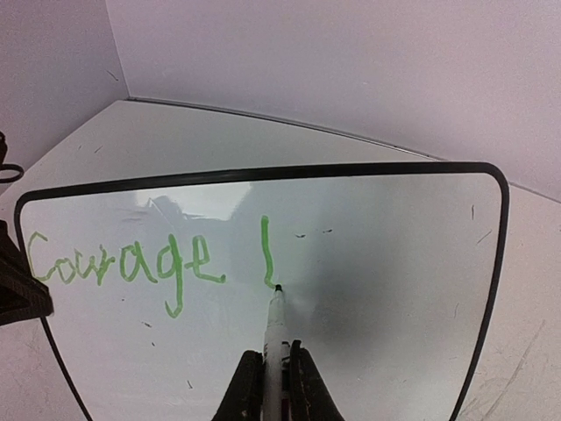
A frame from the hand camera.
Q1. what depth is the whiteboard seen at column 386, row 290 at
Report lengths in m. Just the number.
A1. 0.144

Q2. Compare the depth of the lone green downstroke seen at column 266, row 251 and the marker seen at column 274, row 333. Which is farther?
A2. lone green downstroke

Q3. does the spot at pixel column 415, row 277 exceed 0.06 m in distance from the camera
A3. Yes

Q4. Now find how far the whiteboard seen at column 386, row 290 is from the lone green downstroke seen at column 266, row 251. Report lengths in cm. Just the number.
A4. 6.5

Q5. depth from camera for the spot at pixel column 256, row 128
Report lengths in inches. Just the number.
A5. 21.1

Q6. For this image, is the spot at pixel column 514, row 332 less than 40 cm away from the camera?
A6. Yes

